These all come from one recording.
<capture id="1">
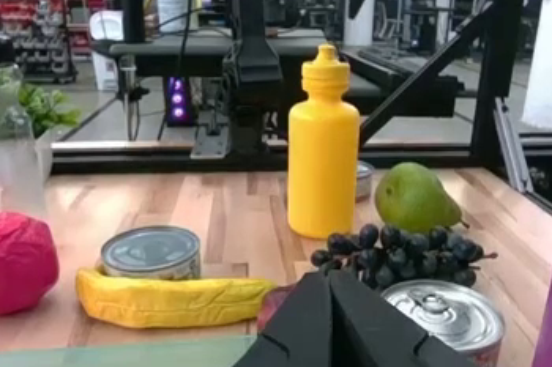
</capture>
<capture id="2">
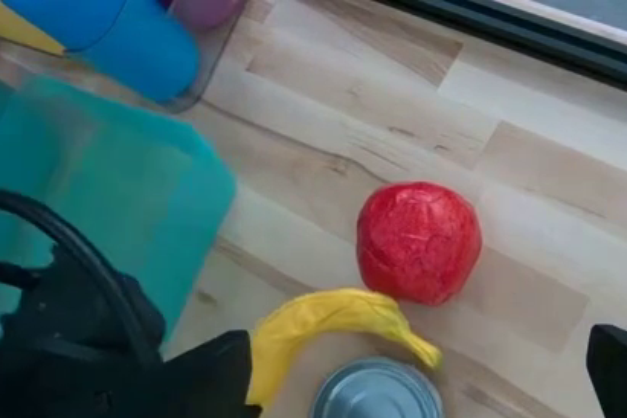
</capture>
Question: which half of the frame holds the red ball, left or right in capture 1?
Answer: Left.

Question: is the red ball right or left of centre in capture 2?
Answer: Right.

